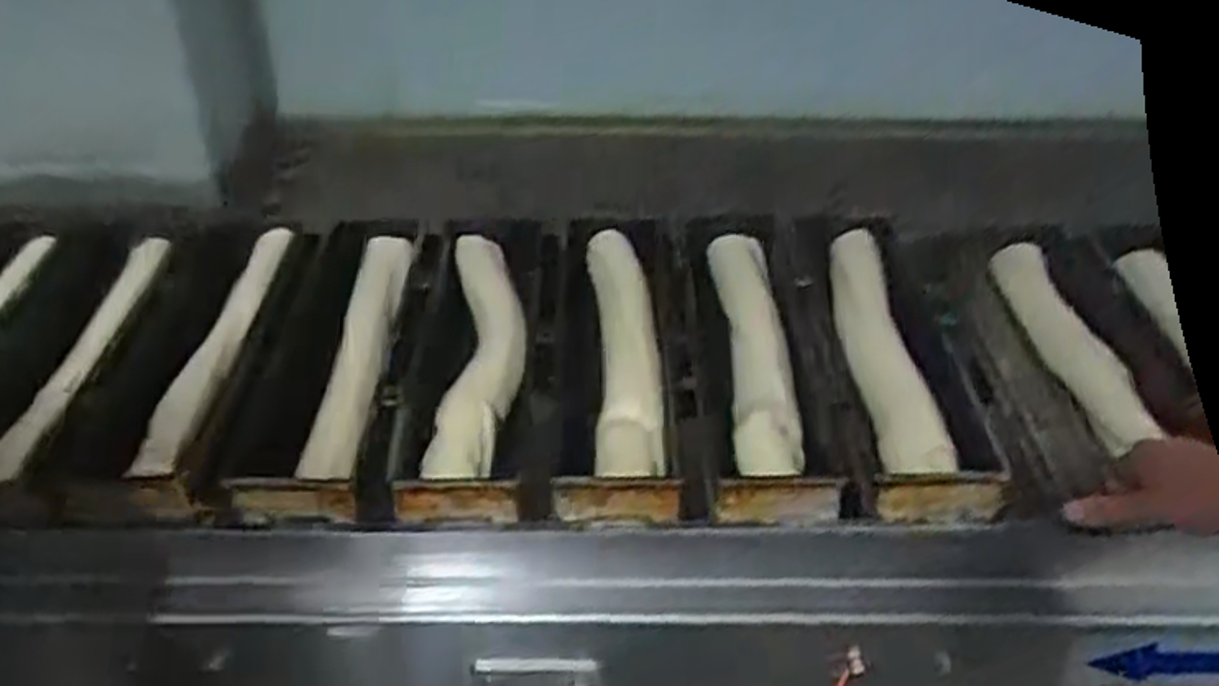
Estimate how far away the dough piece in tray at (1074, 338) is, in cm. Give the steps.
Edges: (1000, 249), (1140, 441)
Physical size ≈ 19.8 cm
Size in pixels = sqrt((1140 - 1000)^2 + (441 - 249)^2) = 238 px
Focal length ≈ 1100 px
Depth = focal length * physical size / size in pixels = 1100 * 19.8 / 238 = 91.5 cm
